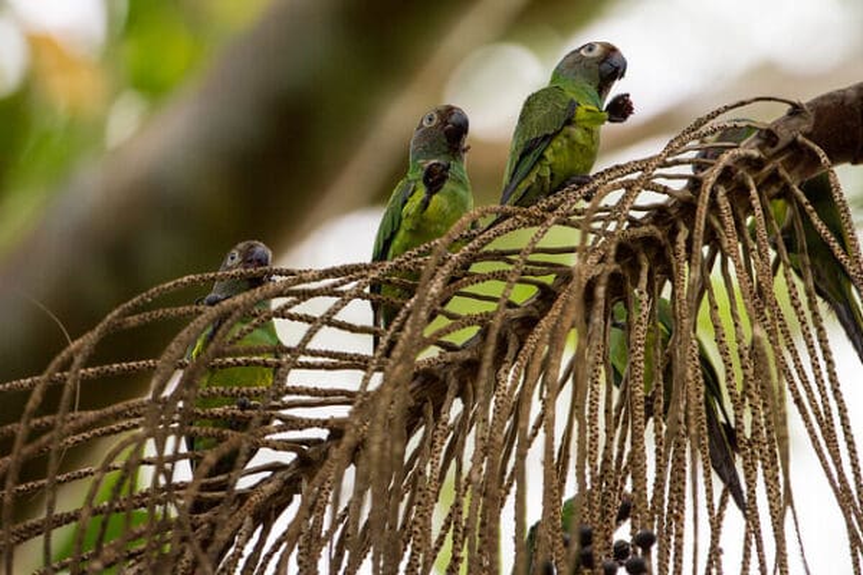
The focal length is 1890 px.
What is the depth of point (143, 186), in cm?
172.3
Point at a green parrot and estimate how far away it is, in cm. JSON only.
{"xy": [249, 339], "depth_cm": 162.4}
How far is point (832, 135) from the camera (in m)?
1.216
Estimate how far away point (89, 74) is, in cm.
222.2
